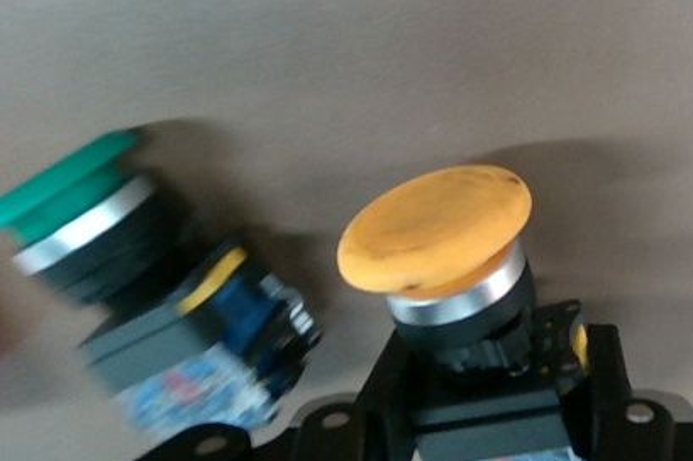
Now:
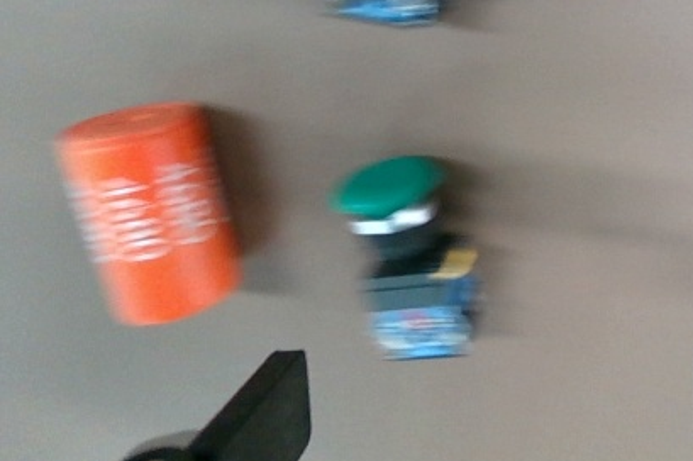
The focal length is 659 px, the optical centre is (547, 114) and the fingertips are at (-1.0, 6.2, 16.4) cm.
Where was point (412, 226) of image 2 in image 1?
[95, 235]
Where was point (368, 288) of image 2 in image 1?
[95, 358]
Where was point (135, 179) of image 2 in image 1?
out of view
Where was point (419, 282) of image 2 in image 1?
[155, 324]
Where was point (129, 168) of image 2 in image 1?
out of view
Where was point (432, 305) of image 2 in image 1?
[192, 354]
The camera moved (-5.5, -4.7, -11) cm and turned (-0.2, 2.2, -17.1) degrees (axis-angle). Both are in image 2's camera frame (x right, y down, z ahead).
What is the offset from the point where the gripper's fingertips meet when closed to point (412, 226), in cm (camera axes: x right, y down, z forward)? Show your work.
Match in image 1: (95, 235)
Lens distortion: small
Corrected for the turn = (95, 235) rotated by (0.2, -2.2, 17.1) degrees = (41, 90)
Disparity in x = 41 - 412 = -371 px
Pixels from centre = 41 - 547 = -506 px
Depth = (focal length * move right - pixels from centre * move ahead) / disparity = (659 * (-5.5) - (-506) * (-11)) / (-371) = (-3624.5 - 5566) / (-371) = -9190.5 / (-371) = 24.8 cm
Right of the camera = (x - centre x) * depth / focal length = (412 - 547) * 24.8 / 659 = -5.1 cm
Down from the camera = (y - centre y) * depth / focal length = (226 - 114) * 24.8 / 659 = 4.2 cm
Offset = (right, down, depth) - fingertips = (-5.1, 4.2, 24.8) - (-1.0, 6.2, 16.4) = (-4.1, -2.0, 8.4) cm
Is that point where the fingertips would close? no
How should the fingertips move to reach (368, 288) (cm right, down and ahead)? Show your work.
Match in image 1: (95, 358)
Lens distortion: small
Corrected for the turn = (95, 358) rotated by (0.2, -2.2, 17.1) degrees = (4, 211)
Disparity in x = 4 - 368 = -364 px
Pixels from centre = 4 - 547 = -543 px
Depth = (focal length * move right - pixels from centre * move ahead) / disparity = (659 * (-5.5) - (-543) * (-11)) / (-364) = (-3624.5 - 5973) / (-364) = -9597.5 / (-364) = 26.4 cm
Right of the camera = (x - centre x) * depth / focal length = (368 - 547) * 26.4 / 659 = -7.2 cm
Down from the camera = (y - centre y) * depth / focal length = (288 - 114) * 26.4 / 659 = 7.0 cm
Offset = (right, down, depth) - fingertips = (-7.2, 7.0, 26.4) - (-1.0, 6.2, 16.4) = (-6.2, 0.8, 10.0) cm
Is that point where the fingertips would close? no
